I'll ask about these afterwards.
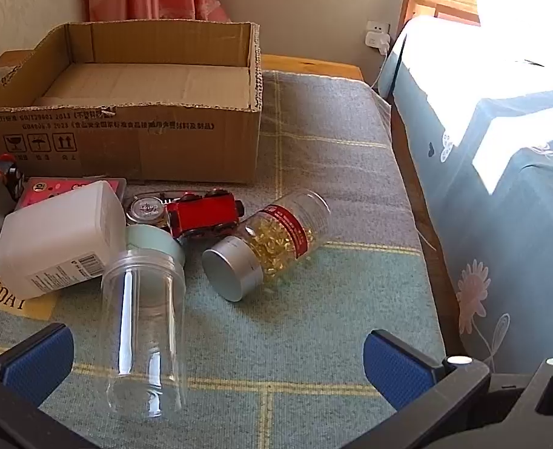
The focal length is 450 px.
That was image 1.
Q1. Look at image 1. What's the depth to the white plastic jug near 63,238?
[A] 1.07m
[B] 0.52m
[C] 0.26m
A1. C

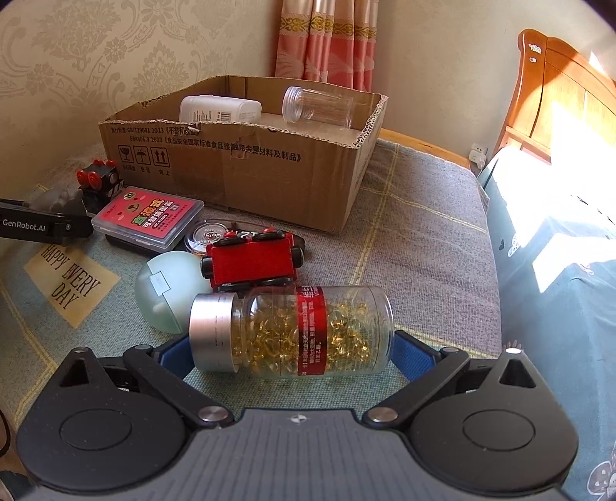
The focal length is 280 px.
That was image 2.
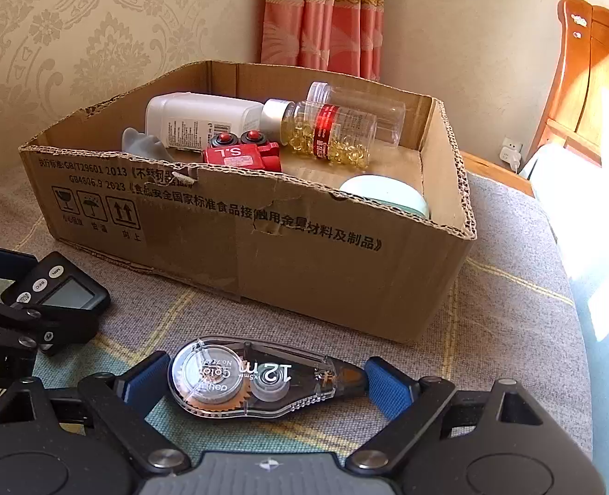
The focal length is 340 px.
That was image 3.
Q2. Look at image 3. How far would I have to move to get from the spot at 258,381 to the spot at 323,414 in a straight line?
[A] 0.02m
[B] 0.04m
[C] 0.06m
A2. B

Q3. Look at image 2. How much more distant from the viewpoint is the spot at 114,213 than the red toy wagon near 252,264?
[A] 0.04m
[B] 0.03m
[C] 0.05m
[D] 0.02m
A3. C

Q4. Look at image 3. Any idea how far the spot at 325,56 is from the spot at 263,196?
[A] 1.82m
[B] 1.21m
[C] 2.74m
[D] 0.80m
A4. D

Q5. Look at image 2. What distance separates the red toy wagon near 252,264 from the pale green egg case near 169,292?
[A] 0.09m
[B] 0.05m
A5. B

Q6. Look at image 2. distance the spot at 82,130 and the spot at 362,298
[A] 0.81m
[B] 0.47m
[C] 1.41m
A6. B

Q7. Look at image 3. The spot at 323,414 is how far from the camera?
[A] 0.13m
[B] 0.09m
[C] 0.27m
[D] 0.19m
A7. A

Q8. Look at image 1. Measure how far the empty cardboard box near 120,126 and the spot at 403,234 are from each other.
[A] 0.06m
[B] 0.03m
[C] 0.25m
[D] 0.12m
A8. C

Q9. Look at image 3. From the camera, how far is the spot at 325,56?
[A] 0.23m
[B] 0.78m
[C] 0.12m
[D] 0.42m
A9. B

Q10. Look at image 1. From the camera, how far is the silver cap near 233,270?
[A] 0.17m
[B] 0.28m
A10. B

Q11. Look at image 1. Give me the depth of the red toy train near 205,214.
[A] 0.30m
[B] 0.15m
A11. A

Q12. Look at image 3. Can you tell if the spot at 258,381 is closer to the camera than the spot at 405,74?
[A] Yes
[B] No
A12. A

